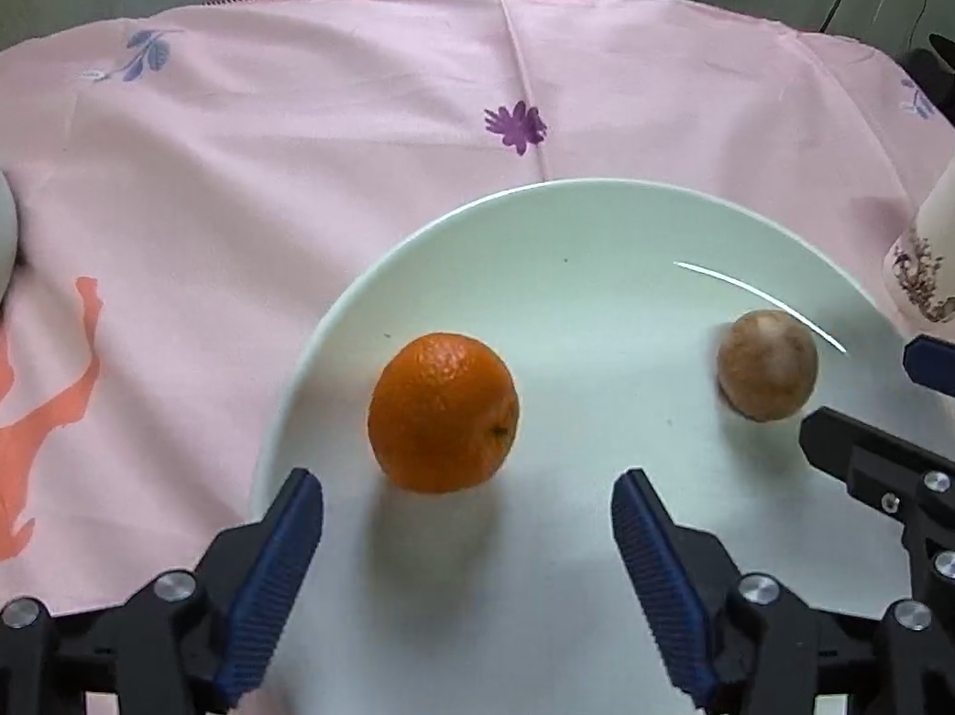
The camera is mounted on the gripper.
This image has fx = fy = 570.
Q: Set the gripper width for the orange: how wide is it? Answer in a sentence.
A: To fit around the orange, the fingers should spread 4.2 cm.
Q: Who's closer to the camera, the orange or the white plate? Answer in a sentence.
A: From the camera's viewpoint, the closer of the orange and the white plate is the orange.
Q: What is the true 3D distance from the pink-clothed table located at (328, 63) to the orange located at (444, 413)? Tell me briefly.
A: Straight-line distance, the pink-clothed table to the orange: 22.0 cm.
